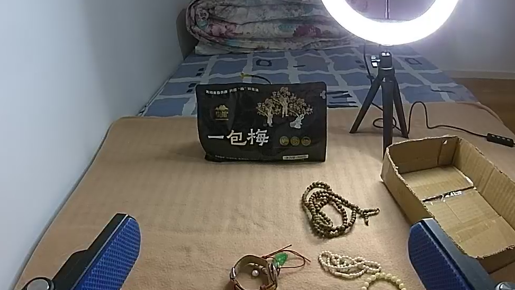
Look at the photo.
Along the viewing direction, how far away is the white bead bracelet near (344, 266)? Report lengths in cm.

37

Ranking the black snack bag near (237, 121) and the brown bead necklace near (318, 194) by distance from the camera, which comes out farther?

black snack bag

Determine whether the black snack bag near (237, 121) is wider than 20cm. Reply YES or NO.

NO

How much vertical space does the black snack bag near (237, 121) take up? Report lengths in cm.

13

